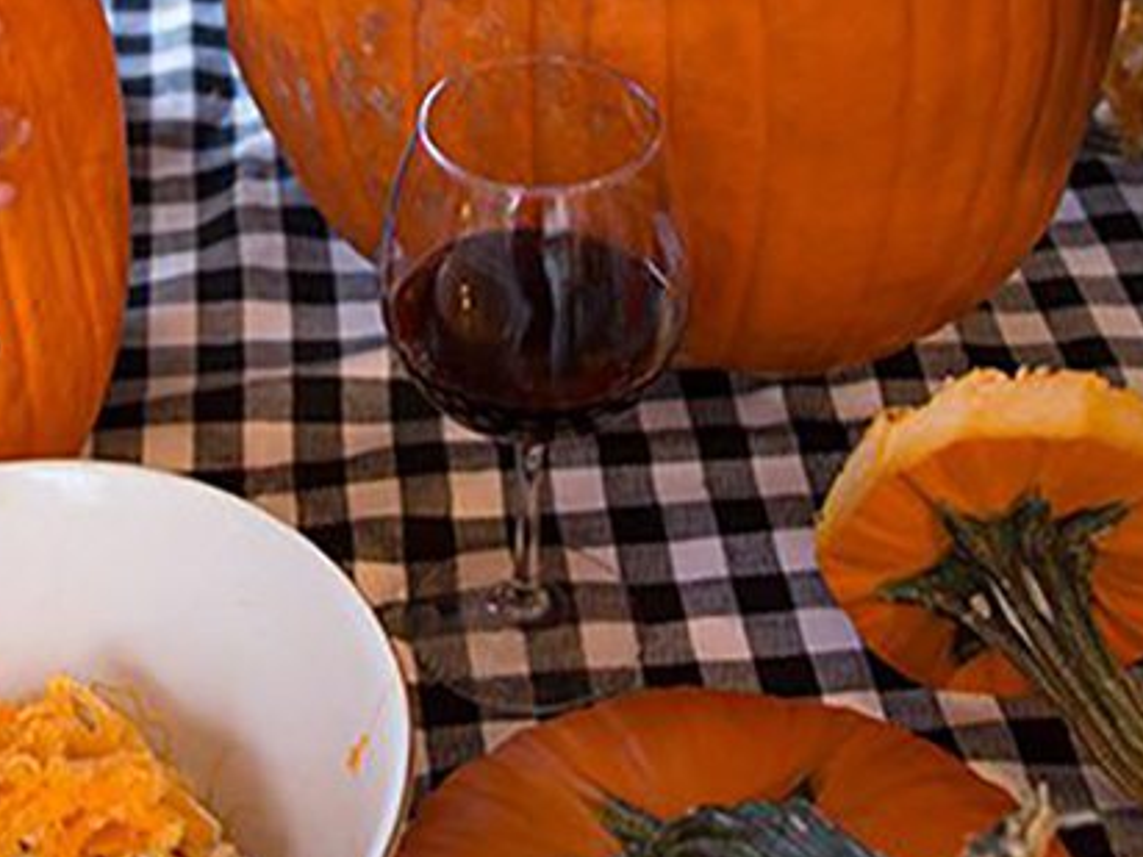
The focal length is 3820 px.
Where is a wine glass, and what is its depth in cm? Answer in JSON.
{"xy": [531, 325], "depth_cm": 114.1}
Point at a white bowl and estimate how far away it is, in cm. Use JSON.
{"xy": [15, 622], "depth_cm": 115.0}
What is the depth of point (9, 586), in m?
1.151
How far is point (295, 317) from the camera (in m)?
1.367
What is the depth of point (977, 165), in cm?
128.5
